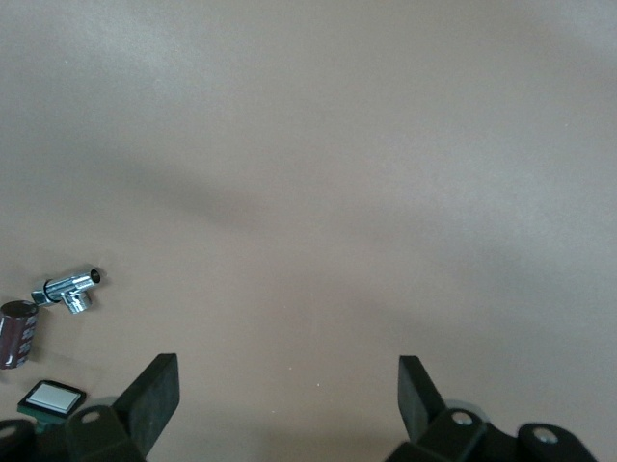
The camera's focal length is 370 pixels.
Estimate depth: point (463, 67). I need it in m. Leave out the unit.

0.324

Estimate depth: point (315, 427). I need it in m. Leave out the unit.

0.412

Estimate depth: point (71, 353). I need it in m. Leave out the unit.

0.387

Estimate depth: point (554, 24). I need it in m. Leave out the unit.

0.317

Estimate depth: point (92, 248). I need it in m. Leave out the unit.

0.360

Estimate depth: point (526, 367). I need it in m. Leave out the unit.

0.397

